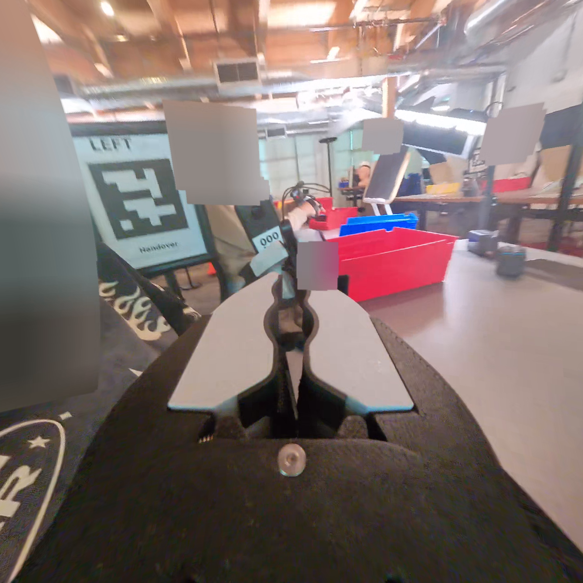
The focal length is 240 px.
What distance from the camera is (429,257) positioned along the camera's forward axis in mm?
519

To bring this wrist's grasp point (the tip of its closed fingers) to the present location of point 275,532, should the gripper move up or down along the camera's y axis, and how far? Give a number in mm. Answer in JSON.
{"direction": "down", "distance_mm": 48}

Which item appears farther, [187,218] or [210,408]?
[187,218]

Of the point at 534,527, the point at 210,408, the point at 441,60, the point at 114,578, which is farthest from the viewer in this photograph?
the point at 441,60

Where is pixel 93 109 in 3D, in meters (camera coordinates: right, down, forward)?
(-3.119, -2.879, 3.862)

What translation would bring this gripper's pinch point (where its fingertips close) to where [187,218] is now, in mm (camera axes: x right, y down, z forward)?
(-247, -164, 436)

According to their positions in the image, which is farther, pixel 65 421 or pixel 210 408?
pixel 65 421

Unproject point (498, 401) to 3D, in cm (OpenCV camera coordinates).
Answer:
(22.6, 12.0, 26.6)

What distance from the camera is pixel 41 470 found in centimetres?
16.3

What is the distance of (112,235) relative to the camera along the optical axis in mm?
525

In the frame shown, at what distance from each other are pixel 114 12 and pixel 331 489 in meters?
5.418

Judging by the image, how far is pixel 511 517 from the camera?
46 mm

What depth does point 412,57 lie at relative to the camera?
13.866ft

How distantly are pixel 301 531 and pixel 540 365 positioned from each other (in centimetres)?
41.1

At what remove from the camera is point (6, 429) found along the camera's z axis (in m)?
0.169

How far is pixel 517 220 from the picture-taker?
2.092 m

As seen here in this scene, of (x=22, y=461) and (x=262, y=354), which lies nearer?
(x=262, y=354)

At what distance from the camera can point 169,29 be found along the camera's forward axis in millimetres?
3152

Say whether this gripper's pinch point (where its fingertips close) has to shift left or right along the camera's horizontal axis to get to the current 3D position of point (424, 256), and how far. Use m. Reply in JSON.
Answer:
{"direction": "right", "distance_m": 0.280}

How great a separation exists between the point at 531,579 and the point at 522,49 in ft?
22.767

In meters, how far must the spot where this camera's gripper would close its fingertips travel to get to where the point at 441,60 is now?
6.186

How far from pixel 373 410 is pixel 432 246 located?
535mm

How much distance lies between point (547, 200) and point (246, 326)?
88.97 inches

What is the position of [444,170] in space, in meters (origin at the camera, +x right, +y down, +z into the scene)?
(1.600, -1.269, 2.559)

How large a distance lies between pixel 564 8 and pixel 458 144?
557.8 centimetres

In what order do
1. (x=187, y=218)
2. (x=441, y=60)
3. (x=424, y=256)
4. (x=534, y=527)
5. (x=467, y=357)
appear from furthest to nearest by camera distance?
1. (x=441, y=60)
2. (x=187, y=218)
3. (x=424, y=256)
4. (x=467, y=357)
5. (x=534, y=527)

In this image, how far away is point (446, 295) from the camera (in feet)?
1.667
